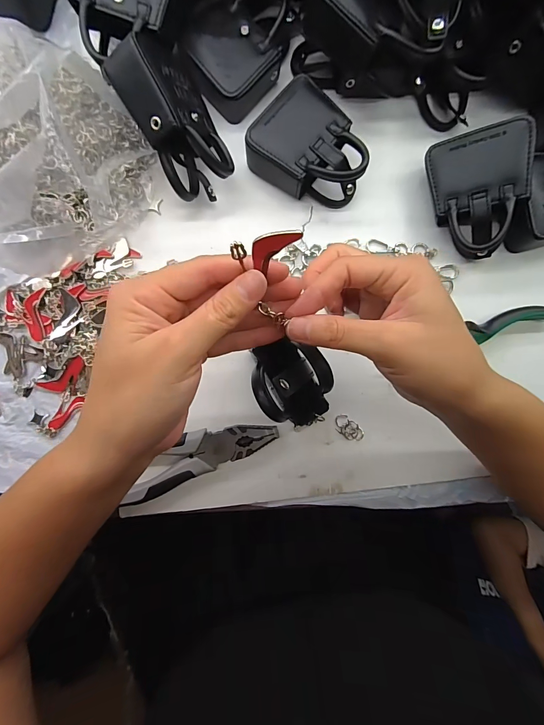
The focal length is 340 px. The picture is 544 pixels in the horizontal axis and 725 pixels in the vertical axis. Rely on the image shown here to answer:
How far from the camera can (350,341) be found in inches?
7.23

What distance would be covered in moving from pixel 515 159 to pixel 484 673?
72.9 centimetres

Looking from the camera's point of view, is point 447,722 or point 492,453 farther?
point 447,722

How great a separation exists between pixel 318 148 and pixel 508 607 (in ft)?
2.430

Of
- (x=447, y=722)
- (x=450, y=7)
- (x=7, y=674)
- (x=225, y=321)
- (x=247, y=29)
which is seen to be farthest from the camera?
(x=447, y=722)

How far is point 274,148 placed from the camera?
278mm

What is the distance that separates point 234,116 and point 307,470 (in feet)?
1.082

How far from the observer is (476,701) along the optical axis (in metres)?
0.534

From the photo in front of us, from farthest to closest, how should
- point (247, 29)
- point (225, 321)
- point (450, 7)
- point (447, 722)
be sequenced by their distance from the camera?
point (447, 722) > point (247, 29) > point (450, 7) > point (225, 321)

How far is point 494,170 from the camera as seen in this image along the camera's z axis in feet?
0.883

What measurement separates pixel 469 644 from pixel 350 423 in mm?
553

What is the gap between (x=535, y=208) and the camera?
0.939 ft

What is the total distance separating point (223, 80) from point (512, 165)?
0.241m

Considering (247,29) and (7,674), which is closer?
(7,674)

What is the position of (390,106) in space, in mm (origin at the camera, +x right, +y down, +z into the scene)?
(112, -240, 318)

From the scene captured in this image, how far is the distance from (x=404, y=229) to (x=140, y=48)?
0.246m

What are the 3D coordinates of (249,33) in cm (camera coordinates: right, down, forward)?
(-1.9, -27.6, 28.4)

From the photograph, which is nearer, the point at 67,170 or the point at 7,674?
the point at 7,674

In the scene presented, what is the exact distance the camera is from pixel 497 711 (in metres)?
0.517

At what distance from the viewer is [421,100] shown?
31.5 cm

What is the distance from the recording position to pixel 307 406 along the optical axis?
0.808ft

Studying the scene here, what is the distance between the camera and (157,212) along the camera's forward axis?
1.001ft

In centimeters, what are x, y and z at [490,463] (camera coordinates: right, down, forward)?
(16.5, 7.7, 25.6)
